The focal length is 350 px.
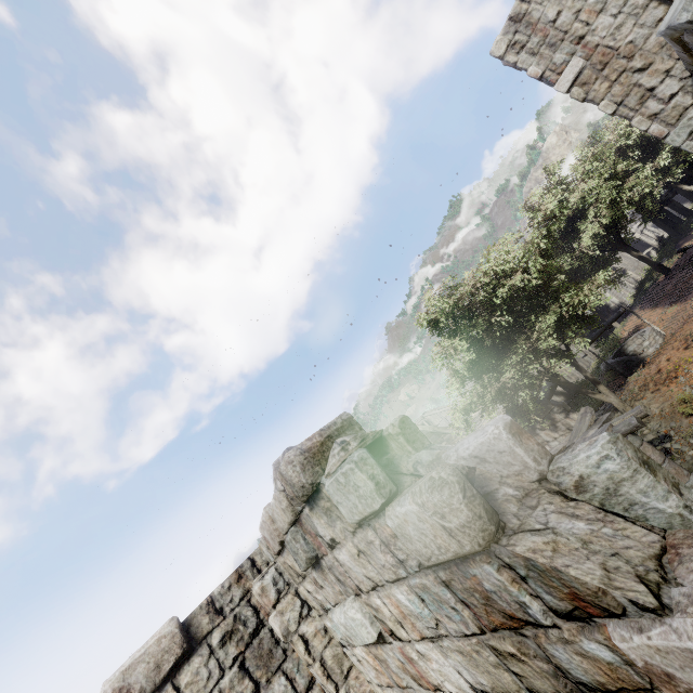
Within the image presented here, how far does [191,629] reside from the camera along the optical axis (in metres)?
4.07

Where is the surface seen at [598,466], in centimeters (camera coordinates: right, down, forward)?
(123, 58, 169)

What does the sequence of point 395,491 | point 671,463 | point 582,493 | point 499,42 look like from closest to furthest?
point 582,493 → point 395,491 → point 671,463 → point 499,42

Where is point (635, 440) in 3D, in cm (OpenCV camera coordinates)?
(643, 209, 772)

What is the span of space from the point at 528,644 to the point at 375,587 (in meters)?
1.30

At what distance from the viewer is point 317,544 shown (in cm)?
336

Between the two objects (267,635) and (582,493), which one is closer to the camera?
(582,493)

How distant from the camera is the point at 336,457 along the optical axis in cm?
263

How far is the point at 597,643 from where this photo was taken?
153 centimetres

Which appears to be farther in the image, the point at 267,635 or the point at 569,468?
the point at 267,635

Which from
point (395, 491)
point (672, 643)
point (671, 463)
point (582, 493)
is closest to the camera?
point (672, 643)

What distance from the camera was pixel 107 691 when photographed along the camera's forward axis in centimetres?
352

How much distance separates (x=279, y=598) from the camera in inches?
167

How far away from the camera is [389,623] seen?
9.57 feet

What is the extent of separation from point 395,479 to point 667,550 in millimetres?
1392

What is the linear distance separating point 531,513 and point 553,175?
22827mm

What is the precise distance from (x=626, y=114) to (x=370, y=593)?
37.6ft

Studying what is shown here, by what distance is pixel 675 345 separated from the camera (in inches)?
451

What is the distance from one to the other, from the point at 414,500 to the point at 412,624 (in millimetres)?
1447

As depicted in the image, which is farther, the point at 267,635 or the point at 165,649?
the point at 267,635

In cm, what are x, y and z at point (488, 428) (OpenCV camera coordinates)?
(85, 49, 206)

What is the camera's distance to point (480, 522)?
172cm

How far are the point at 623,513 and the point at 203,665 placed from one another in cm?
463
